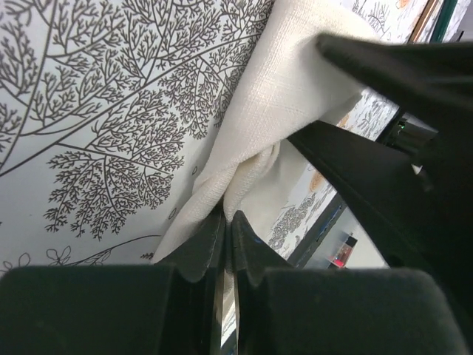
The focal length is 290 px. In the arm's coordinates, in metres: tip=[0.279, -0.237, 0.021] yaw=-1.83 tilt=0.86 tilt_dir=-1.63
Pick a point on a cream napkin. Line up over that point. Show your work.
Cream napkin: pixel (290, 89)
Going straight down, the gripper lands at: (215, 206)
Gap right in the picture ≈ 0.022 m
Gap up in the picture ≈ 0.065 m
Picture right, in the arm's axes = (cos(yaw), sin(yaw)) = (cos(-1.83), sin(-1.83)) = (-0.256, -0.967)
Picture up, in the arm's axes = (-sin(yaw), cos(yaw)) = (0.967, -0.256)
Move = gap right · picture right + gap up · picture up = 0.022 · (-0.256, -0.967) + 0.065 · (0.967, -0.256) = (0.057, -0.038) m
Target = tip + move = (0.279, -0.237) + (0.057, -0.038) = (0.336, -0.275) m
Distance to move = √(0.057² + (-0.038)²) = 0.069 m
Lined up already (within 0.02 m)? 0.069 ≥ 0.02, so no
